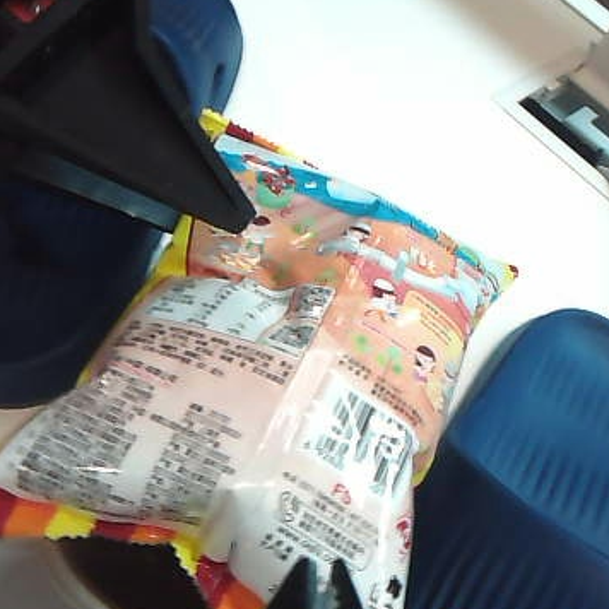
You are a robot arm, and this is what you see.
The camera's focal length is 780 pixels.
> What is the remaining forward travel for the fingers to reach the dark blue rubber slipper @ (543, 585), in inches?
3.9 inches ahead.
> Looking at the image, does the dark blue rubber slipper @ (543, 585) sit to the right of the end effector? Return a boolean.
true
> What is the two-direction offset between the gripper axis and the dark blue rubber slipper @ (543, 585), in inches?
Shift 2.2 inches to the right and 5.2 inches down.
